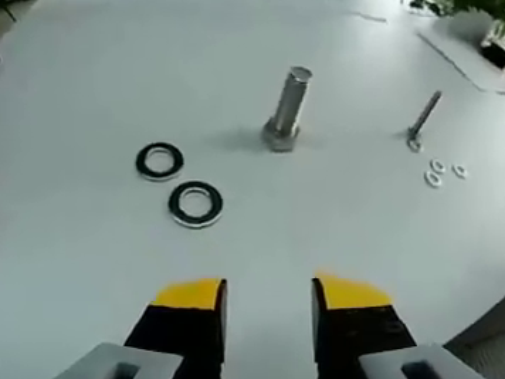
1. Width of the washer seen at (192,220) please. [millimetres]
36 mm
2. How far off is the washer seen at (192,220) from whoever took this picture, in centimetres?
18.5 cm
